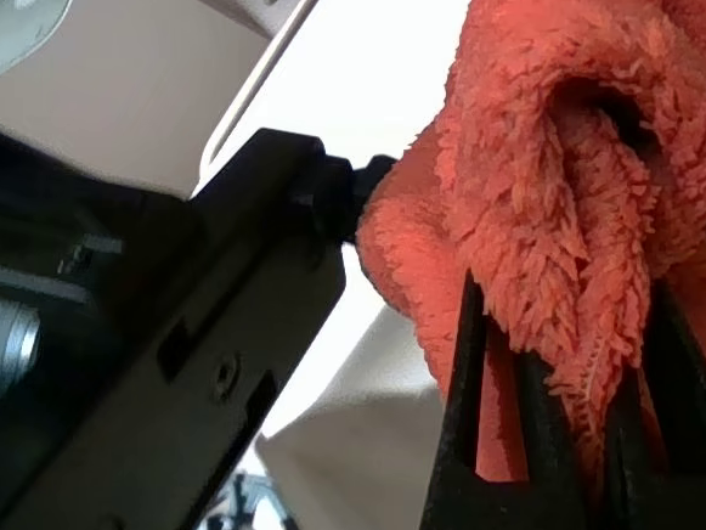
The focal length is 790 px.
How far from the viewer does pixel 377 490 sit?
0.395 metres

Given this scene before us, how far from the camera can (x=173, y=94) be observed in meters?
1.353

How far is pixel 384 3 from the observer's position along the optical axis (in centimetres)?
50.5

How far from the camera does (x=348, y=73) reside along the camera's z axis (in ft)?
1.689

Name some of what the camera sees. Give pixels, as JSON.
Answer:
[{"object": "towel", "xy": [645, 105]}]

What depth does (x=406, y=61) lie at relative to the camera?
480 millimetres

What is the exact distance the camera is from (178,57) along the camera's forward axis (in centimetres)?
133.3

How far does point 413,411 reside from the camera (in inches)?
15.73
